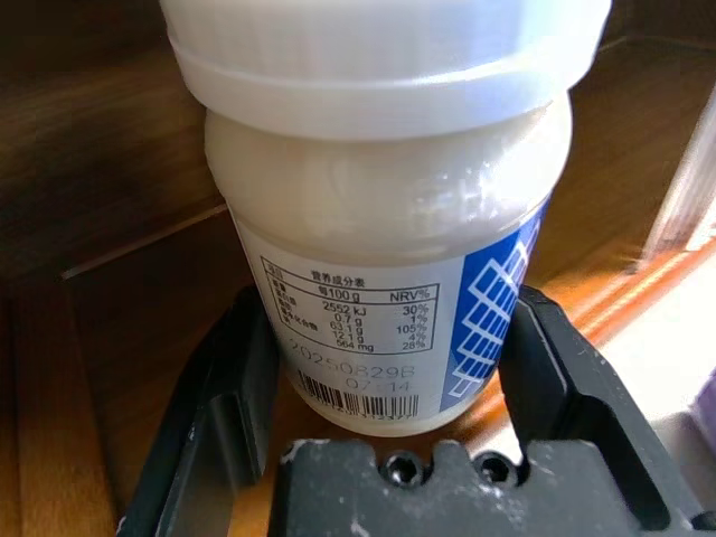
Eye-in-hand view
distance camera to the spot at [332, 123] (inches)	2.0
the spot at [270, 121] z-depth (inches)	2.1
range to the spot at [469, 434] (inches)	4.3
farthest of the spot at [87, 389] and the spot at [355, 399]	spot at [87, 389]
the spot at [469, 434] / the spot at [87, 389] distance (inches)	4.4
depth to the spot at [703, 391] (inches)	4.2
